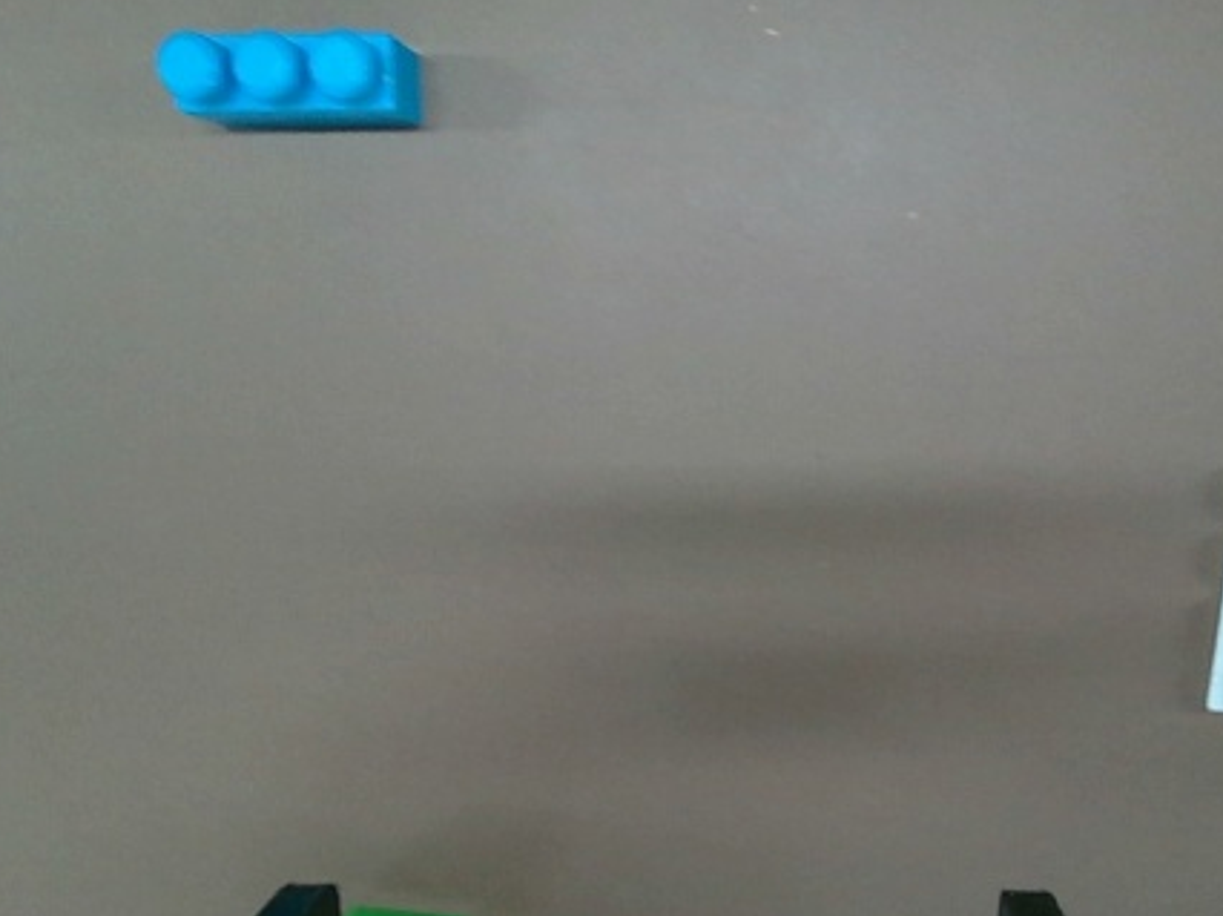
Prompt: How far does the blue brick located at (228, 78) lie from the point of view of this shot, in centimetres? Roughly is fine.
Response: 46cm

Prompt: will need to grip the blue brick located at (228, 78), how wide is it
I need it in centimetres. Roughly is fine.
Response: 4cm

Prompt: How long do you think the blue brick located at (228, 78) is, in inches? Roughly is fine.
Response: 4in

